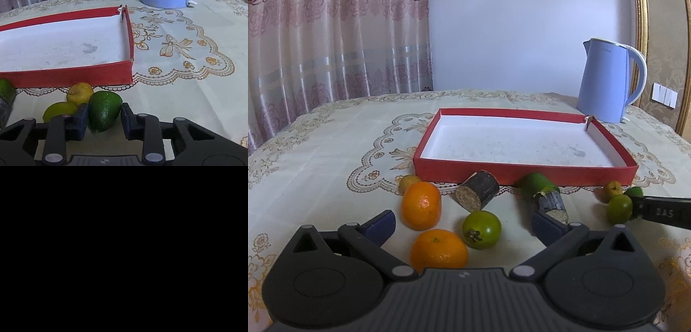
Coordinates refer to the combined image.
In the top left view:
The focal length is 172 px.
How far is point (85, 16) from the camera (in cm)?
34.4
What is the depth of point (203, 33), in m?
0.289
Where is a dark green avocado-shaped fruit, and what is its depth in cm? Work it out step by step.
Pixel: (104, 111)
Opposite edges: (104, 90), (106, 130)
Apparent size = sqrt((106 - 104)**2 + (130 - 90)**2) = 40 px
Physical size ~ 3.5 cm
Distance = focal length * physical size / apparent size = 172 * 3.5 / 40 = 15.1 cm
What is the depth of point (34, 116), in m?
0.181
